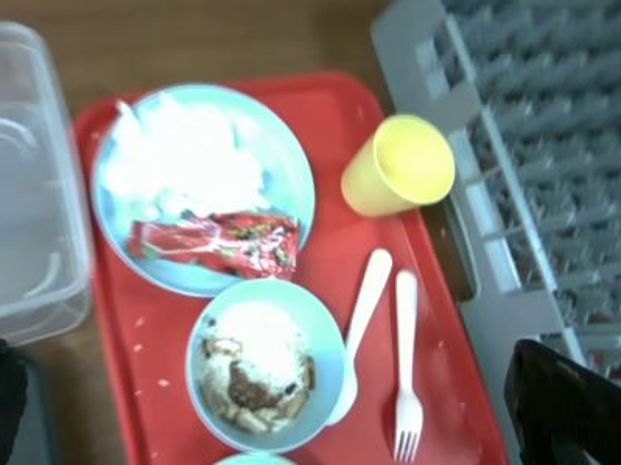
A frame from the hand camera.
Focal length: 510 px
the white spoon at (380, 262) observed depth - 0.458 m
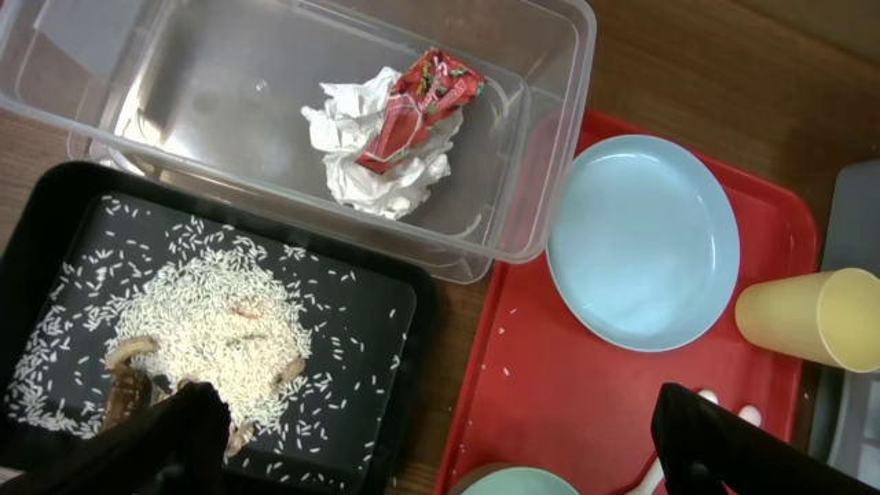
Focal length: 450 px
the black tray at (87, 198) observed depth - 0.310 m
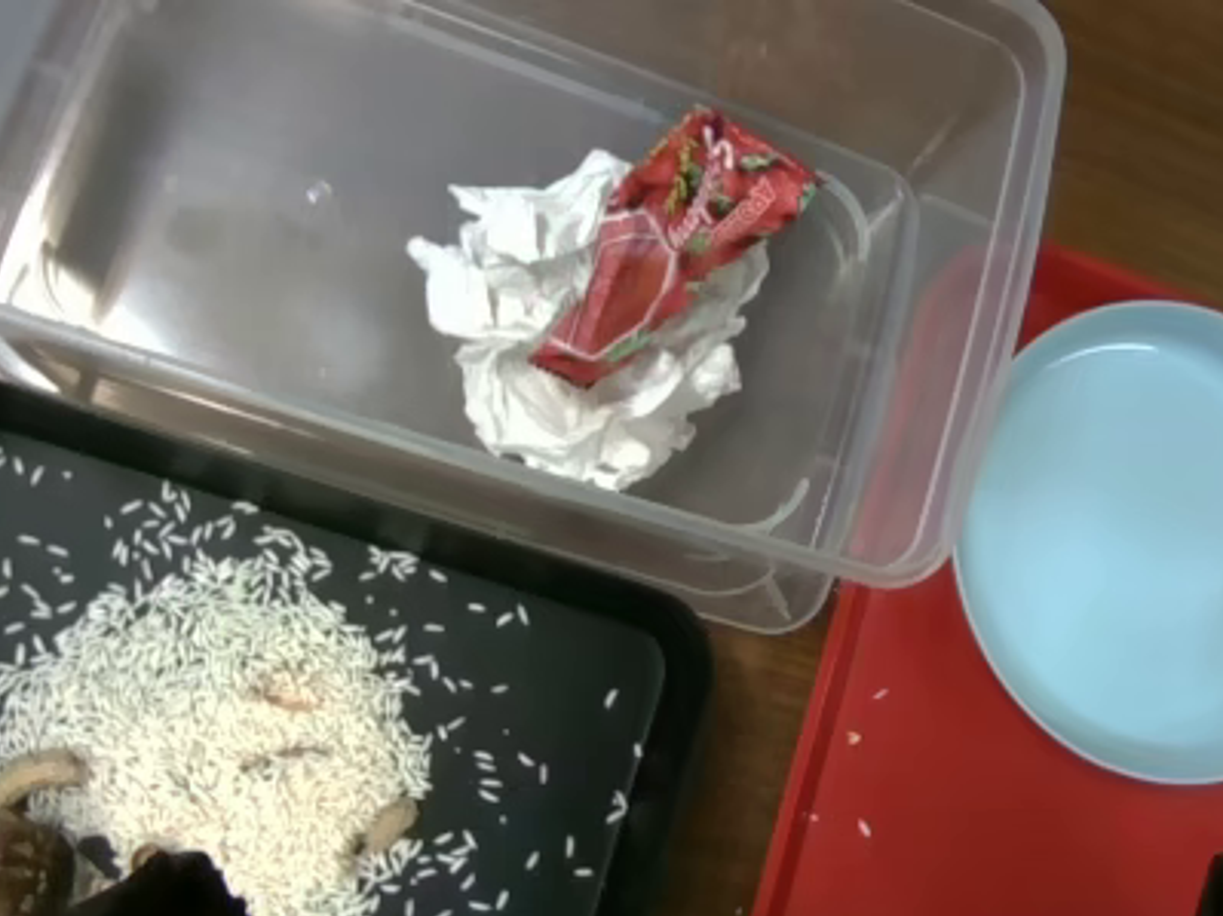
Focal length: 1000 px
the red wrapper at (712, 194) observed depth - 0.352 m
